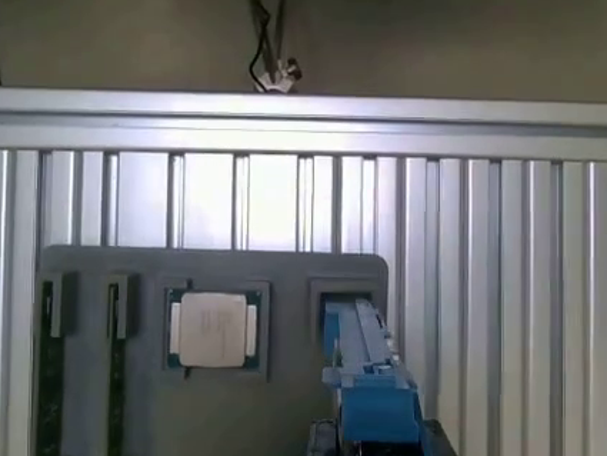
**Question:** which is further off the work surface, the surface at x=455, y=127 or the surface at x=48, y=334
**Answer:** surface at x=48, y=334

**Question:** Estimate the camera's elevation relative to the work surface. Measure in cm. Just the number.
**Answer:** 34.7

